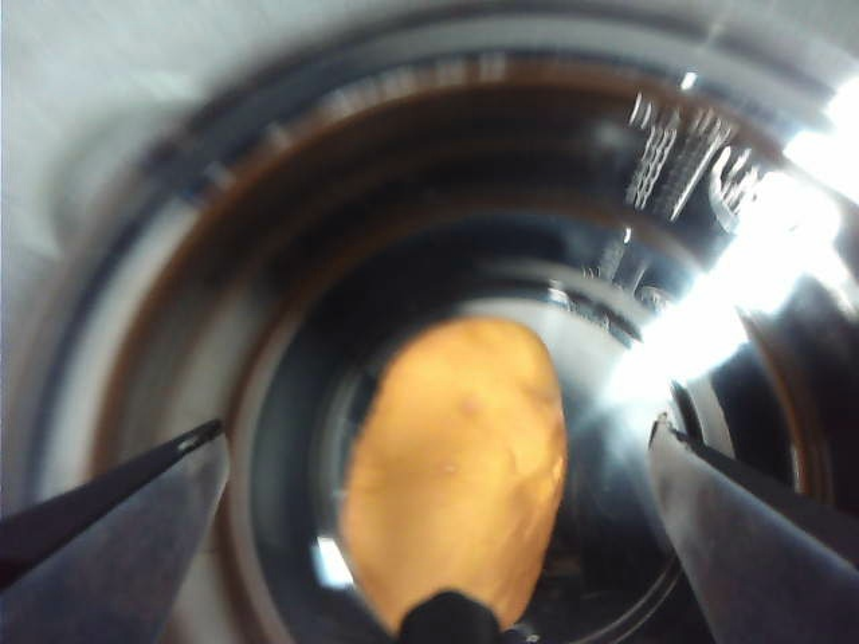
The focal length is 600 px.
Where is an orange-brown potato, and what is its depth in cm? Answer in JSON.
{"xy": [457, 458], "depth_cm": 14.8}
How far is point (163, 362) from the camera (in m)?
0.17
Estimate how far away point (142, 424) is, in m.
0.16
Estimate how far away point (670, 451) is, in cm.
12.2
